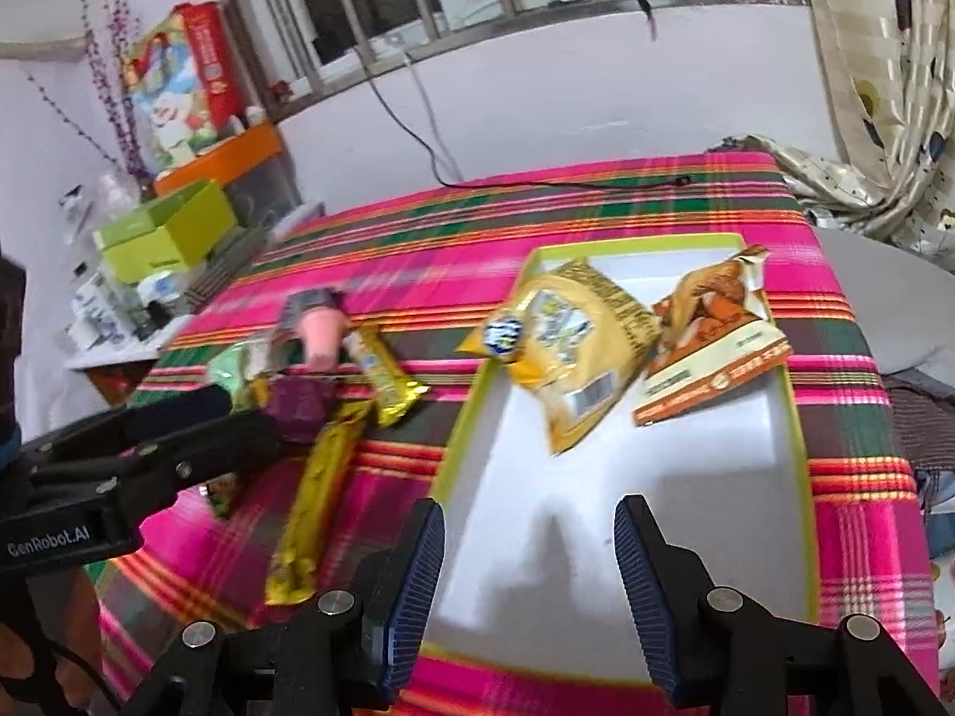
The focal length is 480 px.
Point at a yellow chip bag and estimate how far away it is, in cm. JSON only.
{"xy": [568, 335], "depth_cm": 24.2}
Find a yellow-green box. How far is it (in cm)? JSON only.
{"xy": [176, 240], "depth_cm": 58.3}
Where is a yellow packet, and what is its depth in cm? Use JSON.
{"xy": [292, 570], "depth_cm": 21.2}
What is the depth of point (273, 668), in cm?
6.2
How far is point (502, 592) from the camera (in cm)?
19.3
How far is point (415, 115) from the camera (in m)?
0.749
